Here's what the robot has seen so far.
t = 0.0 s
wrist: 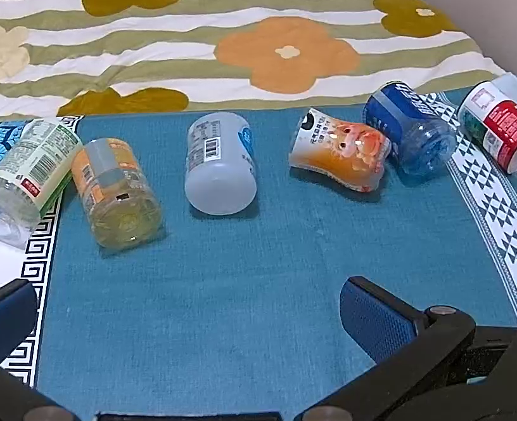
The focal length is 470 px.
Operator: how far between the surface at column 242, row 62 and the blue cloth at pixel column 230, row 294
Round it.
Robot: 64 centimetres.
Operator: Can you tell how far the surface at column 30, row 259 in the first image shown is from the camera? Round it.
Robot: 37 centimetres.
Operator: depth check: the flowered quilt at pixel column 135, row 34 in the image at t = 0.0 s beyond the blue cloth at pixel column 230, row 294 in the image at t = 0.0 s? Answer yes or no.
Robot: Yes.
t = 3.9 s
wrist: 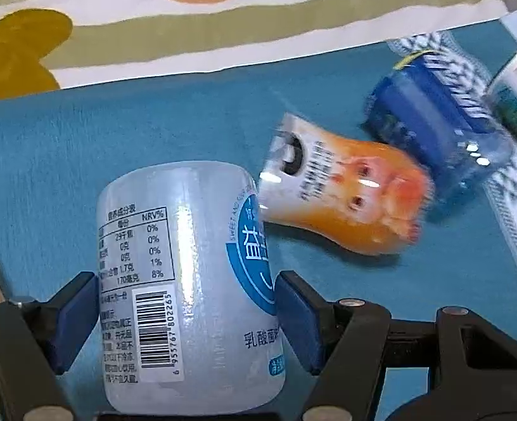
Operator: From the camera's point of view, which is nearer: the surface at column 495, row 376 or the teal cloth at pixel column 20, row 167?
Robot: The surface at column 495, row 376.
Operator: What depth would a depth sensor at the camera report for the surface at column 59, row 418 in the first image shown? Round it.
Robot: 6 centimetres.
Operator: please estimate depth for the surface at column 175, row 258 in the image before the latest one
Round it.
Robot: 38 centimetres.
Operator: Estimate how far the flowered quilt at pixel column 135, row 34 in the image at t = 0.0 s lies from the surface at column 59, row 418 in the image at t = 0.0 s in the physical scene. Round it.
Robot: 100 centimetres.
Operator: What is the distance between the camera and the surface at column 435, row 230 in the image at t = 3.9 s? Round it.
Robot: 29 centimetres.
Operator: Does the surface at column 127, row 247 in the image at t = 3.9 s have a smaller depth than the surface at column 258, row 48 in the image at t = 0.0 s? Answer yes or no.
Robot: Yes.
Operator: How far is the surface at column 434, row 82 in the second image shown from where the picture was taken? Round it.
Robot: 26 centimetres.
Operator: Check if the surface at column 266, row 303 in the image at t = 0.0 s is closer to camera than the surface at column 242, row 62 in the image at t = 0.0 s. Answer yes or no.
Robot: Yes.
